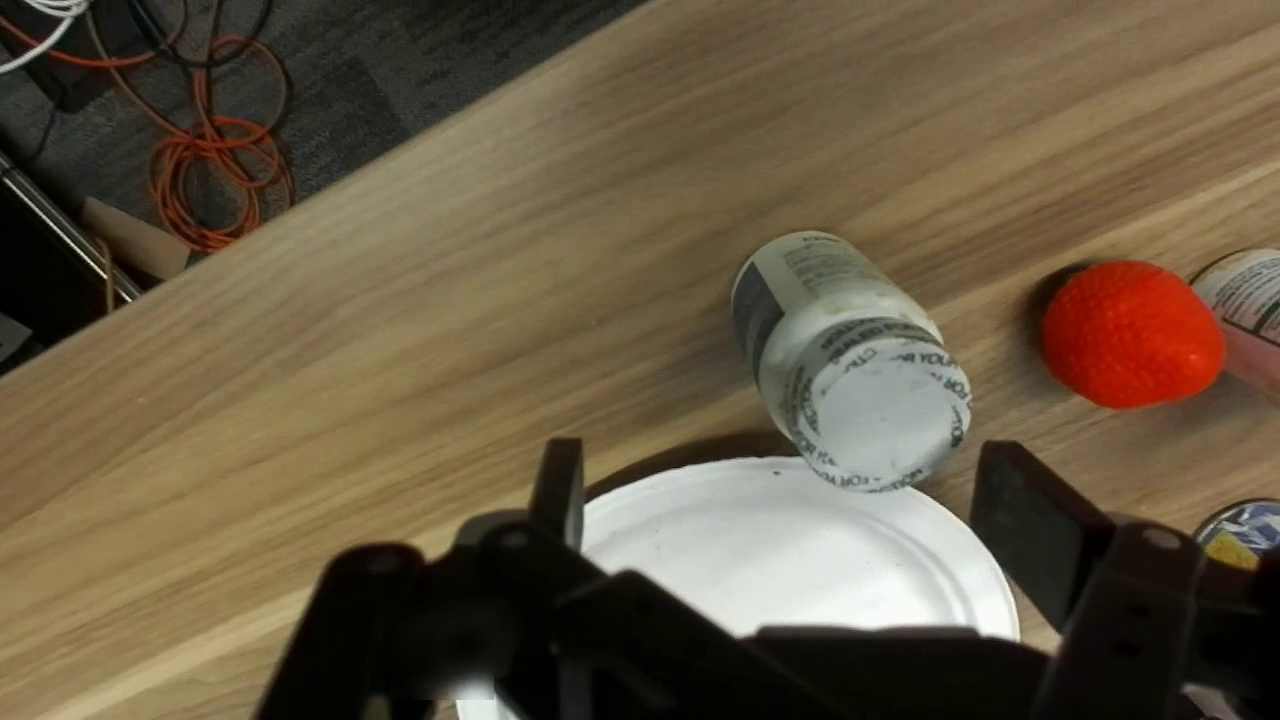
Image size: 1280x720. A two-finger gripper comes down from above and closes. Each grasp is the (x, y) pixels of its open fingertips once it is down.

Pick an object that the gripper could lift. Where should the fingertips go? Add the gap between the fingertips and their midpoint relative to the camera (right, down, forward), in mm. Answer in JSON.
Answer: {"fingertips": [[734, 427], [962, 285]], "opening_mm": 67, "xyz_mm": [51, -1, 189]}

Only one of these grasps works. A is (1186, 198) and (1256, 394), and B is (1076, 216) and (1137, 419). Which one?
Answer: B

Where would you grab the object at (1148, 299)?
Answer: [[1037, 409], [1186, 236]]

